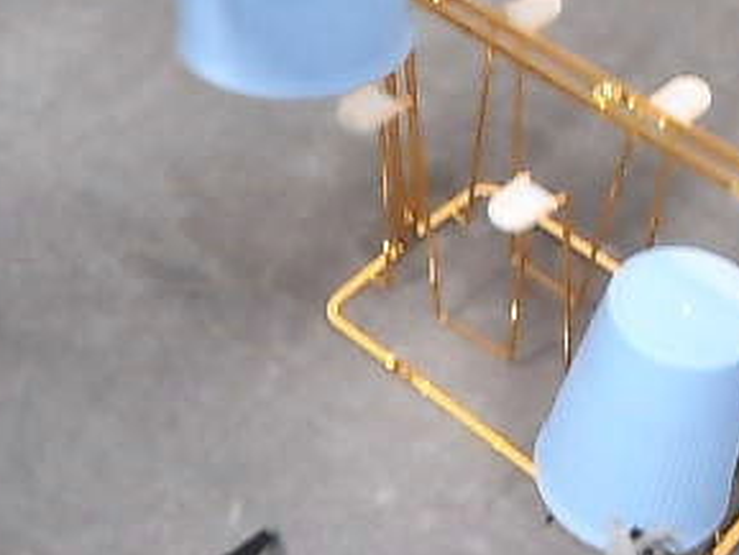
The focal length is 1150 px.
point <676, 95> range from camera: 47.7 cm
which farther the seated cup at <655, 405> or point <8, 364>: point <8, 364>
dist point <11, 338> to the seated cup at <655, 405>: 32.8 cm
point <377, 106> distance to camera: 47.2 cm
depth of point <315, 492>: 51.6 cm
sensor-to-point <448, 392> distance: 55.0 cm
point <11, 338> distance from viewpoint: 57.7 cm
